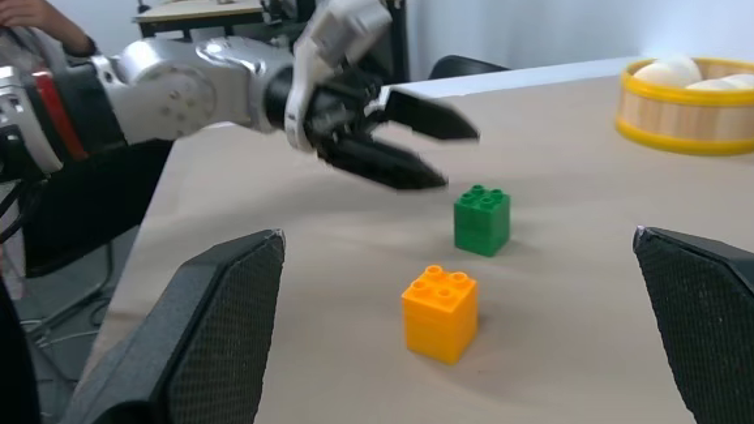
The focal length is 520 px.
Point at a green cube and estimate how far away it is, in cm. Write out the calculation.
Pixel: (483, 209)
Opposite edges: (482, 185), (482, 255)
Span in the image = 255 - 185 = 70 px
Physical span: about 4.9 cm
Depth = focal length * physical span / span in the image = 520 * 4.9 / 70 = 36.4 cm
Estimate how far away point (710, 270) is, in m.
0.078
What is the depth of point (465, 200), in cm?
35.8
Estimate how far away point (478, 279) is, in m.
0.337
